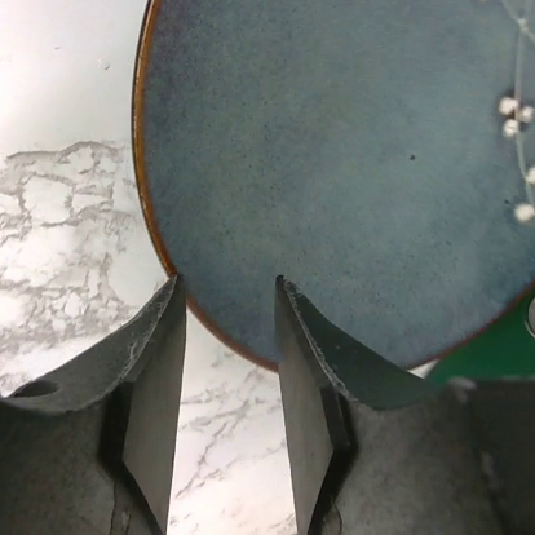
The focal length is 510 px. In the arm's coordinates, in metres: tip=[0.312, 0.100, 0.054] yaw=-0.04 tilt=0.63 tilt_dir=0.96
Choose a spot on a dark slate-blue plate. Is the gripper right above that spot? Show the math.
Dark slate-blue plate: at (384, 107)
Where the gripper would land: (204, 265)
Error right in the picture ≈ 0.074 m
Error up in the picture ≈ 0.048 m
Picture right, in the arm's axes = (cos(yaw), sin(yaw)) = (cos(-0.04), sin(-0.04)) = (0.999, -0.040)
Picture up, in the arm's axes = (-sin(yaw), cos(yaw)) = (0.040, 0.999)
Move = error right × picture right + error up × picture up = 0.074 × (0.999, -0.040) + 0.048 × (0.040, 0.999) = (0.076, 0.045) m
Goal = tip + move = (0.312, 0.100) + (0.076, 0.045) = (0.388, 0.145) m
Length of the move = √(0.076² + 0.045²) = 0.088 m
Lined up (within 0.02 m)? 0.088 ≥ 0.02, so no
